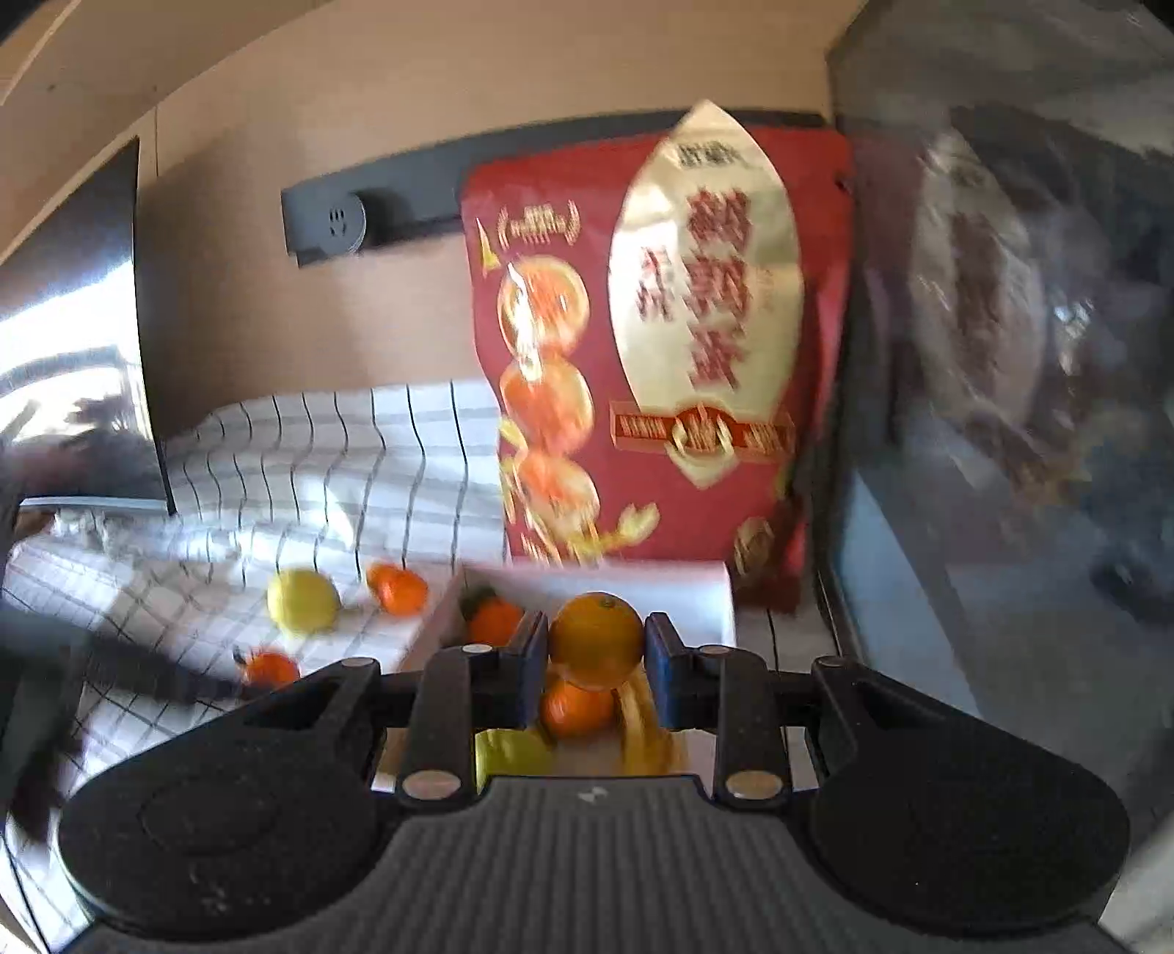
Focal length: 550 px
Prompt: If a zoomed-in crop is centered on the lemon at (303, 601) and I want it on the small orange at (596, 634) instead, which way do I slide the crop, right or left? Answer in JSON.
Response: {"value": "right"}

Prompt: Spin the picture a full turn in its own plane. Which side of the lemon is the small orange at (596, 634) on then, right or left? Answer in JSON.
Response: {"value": "right"}

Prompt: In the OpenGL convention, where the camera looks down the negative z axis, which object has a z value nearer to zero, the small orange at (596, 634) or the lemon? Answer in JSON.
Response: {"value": "the small orange"}

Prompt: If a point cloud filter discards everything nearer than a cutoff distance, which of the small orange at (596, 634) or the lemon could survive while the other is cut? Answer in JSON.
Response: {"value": "the lemon"}

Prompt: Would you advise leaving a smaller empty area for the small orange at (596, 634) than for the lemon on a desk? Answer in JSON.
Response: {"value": "yes"}

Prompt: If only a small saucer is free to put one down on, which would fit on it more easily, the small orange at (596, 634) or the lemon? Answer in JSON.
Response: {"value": "the small orange"}

